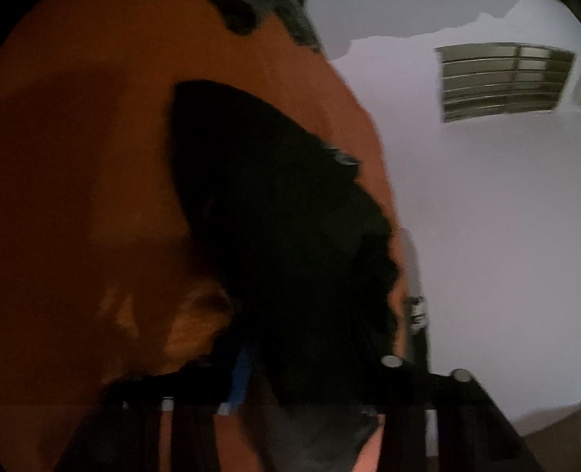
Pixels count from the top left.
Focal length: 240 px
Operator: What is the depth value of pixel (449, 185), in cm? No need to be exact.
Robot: 102
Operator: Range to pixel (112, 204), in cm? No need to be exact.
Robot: 8
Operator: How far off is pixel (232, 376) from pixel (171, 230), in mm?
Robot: 72
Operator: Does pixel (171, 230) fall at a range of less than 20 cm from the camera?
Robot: Yes.
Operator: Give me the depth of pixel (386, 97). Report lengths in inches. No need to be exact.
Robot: 32
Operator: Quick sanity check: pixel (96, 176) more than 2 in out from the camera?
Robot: Yes.
